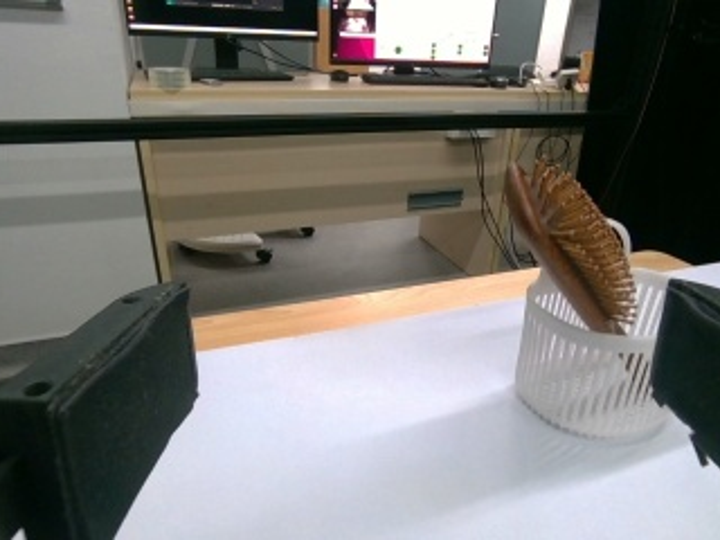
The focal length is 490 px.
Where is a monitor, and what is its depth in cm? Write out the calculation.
Position in the image: (399, 34)
Edge pixels: (331, 37), (493, 37)
Span in the image = 493 - 331 = 162 px
Physical span ~ 60.7 cm
Distance from the camera = focal length * physical span / span in the image = 490 * 60.7 / 162 = 183.6 cm
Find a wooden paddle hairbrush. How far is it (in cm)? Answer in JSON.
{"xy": [572, 241], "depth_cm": 28.0}
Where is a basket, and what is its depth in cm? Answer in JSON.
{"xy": [581, 376], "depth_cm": 33.5}
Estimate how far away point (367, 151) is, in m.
1.522
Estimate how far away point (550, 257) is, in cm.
27.7
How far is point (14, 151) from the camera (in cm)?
117.4
